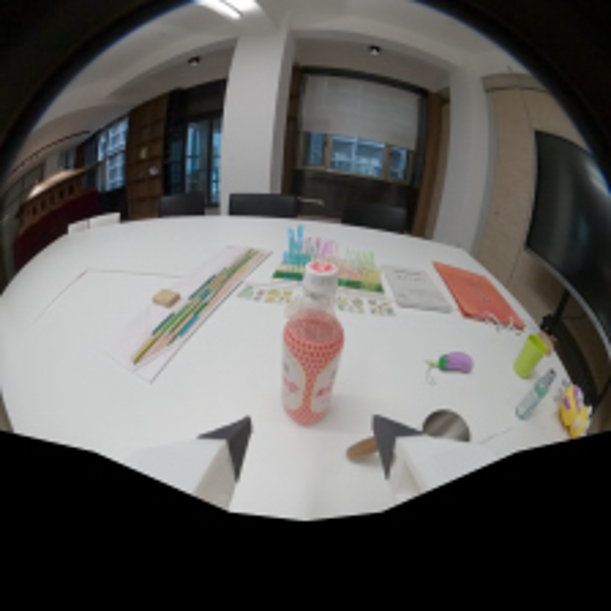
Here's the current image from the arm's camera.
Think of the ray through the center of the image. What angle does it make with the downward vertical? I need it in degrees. 56°
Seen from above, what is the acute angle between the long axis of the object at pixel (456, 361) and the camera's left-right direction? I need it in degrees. 12°
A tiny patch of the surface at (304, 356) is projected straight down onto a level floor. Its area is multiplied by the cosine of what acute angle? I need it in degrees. 81°
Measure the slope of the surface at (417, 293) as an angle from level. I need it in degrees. 1°
